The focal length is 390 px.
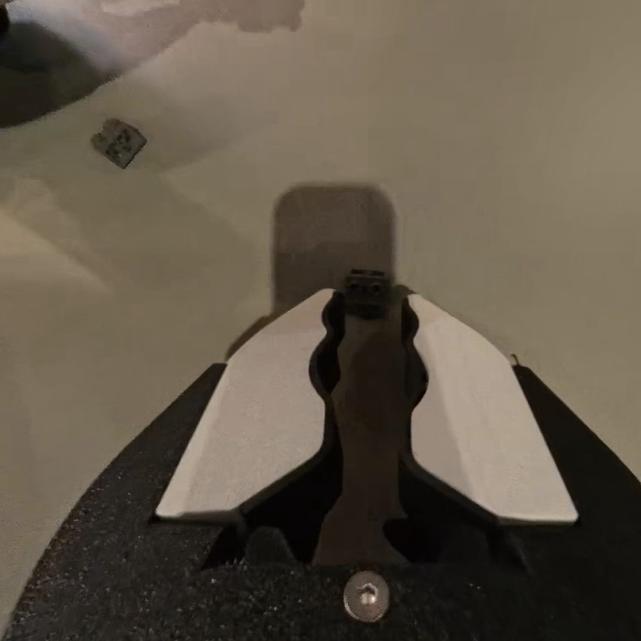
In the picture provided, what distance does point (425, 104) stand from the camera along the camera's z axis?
6.28 inches

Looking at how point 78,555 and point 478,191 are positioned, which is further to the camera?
point 478,191

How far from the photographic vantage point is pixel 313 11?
0.566ft

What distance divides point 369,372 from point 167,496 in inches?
3.79

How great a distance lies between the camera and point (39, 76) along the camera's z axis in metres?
0.19

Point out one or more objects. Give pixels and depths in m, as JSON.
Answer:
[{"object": "small dark grey brick", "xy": [364, 293], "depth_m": 0.151}]

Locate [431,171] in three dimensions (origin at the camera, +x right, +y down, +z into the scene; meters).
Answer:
(0.047, -0.061, 0.156)

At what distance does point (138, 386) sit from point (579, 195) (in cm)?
19.4

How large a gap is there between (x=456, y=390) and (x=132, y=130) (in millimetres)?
170

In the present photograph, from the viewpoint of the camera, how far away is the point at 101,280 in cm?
17.8

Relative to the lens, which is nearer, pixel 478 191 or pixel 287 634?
pixel 287 634

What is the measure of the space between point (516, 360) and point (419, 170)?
0.09 m

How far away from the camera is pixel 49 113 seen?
19.1 centimetres

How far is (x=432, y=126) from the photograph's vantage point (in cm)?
15.8

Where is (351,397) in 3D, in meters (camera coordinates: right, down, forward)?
(0.014, 0.031, 0.153)

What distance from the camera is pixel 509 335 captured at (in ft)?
0.47

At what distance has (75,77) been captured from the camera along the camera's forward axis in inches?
7.49
